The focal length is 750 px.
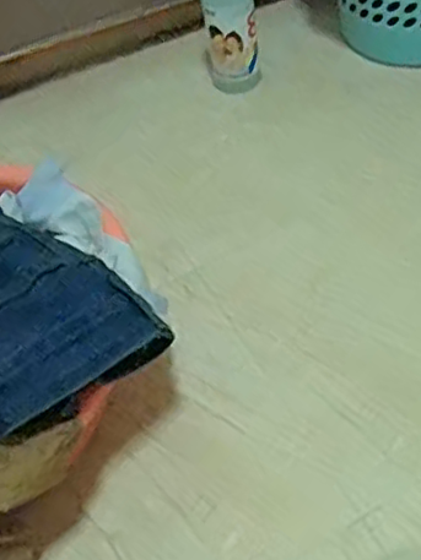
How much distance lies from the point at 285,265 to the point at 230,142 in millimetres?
188

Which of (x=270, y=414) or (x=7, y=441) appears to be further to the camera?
(x=270, y=414)

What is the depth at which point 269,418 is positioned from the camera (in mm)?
645

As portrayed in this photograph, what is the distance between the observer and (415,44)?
34.77 inches

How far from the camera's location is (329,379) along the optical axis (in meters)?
0.66

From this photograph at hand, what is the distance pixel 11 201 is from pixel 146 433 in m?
0.23

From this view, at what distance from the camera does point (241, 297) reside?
717mm

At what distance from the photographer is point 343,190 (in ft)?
2.57

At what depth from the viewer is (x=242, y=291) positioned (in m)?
0.72

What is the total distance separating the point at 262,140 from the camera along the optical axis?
33.31 inches

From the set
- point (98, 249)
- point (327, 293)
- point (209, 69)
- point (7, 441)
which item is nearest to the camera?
point (7, 441)

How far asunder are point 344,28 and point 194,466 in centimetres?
58.3

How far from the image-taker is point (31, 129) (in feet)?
3.06

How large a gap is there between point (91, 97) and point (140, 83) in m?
0.06

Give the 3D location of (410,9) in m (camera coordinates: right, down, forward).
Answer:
(0.233, -0.317, 0.846)

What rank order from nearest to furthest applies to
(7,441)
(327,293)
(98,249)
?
(7,441) < (98,249) < (327,293)

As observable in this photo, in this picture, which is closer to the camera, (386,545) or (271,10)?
(386,545)

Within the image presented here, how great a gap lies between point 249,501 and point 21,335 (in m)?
0.23

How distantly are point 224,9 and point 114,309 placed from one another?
471 mm

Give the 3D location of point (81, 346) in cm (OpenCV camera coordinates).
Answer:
(-8.4, 4.3, 49.8)

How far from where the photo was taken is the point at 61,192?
664 mm

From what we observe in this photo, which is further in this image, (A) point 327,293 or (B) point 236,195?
(B) point 236,195

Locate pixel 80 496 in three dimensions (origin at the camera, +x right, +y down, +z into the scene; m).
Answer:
(-0.102, 0.172, 0.612)
